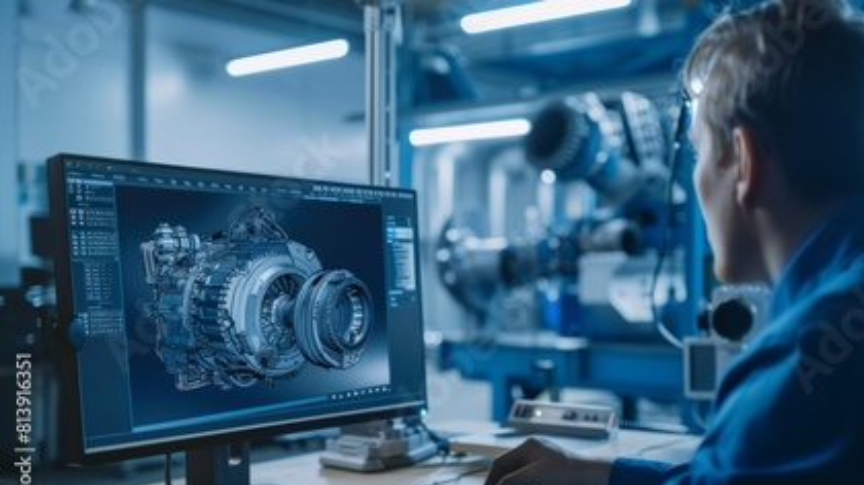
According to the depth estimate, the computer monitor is 2.0 m from the camera.
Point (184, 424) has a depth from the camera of 2.0 m.
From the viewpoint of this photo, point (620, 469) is 2.1 m away.
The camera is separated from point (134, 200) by 1.9 m.
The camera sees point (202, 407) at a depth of 2.0 m.
